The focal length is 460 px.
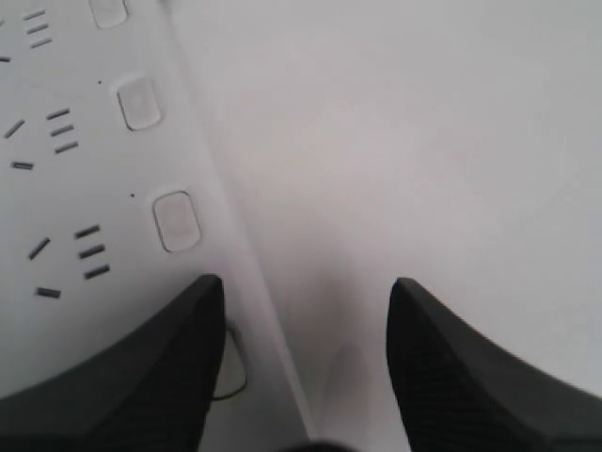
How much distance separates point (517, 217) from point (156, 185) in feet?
0.361

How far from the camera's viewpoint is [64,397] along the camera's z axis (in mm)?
62

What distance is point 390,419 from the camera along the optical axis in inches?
5.25

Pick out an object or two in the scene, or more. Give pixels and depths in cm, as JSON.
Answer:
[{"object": "strip", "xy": [57, 187], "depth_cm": 13.1}]

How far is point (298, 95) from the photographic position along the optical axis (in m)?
0.161

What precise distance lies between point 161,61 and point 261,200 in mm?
53

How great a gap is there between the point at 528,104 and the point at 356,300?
8.7 cm

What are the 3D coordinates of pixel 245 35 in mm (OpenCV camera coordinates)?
(-20, -61, 168)

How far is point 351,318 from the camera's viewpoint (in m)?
0.141

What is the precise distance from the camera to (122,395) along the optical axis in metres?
0.063

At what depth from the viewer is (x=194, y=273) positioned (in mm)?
126

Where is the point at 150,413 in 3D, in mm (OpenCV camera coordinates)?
(-22, 30, 68)

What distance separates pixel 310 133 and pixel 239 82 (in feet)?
0.105

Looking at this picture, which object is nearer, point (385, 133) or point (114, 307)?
point (114, 307)

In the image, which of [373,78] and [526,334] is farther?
[373,78]

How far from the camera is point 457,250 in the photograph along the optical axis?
14.4 cm

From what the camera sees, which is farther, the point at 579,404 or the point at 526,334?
the point at 526,334

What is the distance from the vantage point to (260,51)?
16.6 centimetres
